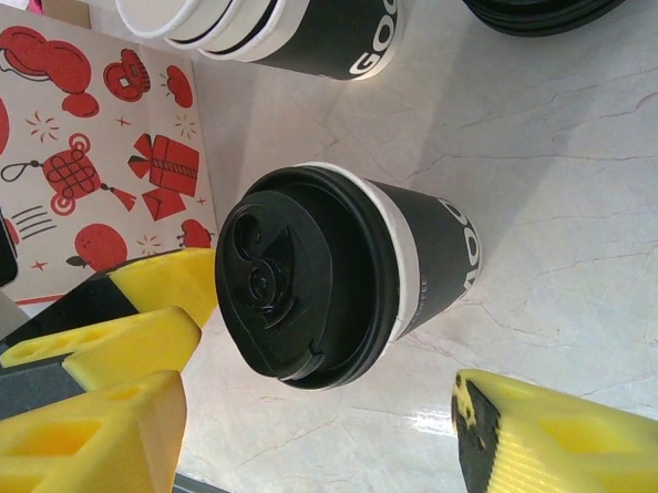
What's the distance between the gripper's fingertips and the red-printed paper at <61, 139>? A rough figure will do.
Roughly 31 centimeters.

